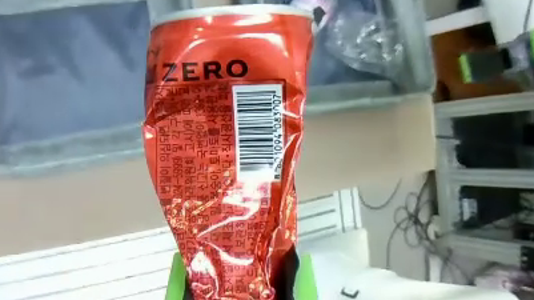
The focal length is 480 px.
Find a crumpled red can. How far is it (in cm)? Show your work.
Pixel: (224, 200)
Edges: (162, 209), (296, 214)
Size in pixels = sqrt((296 - 162)^2 + (214 - 209)^2) = 134 px
Actual size ≈ 3.8 cm
Distance = focal length * actual size / size in pixels = 480 * 3.8 / 134 = 13.6 cm
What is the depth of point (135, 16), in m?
0.59
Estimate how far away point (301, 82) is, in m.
0.13
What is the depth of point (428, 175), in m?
1.95
